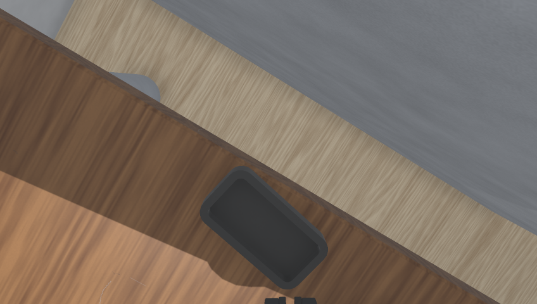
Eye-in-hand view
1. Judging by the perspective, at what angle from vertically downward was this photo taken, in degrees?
10
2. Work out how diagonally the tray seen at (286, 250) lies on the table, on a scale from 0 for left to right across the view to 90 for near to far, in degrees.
43
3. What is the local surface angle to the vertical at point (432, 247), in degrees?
90
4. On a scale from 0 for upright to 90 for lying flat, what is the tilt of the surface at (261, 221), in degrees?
90
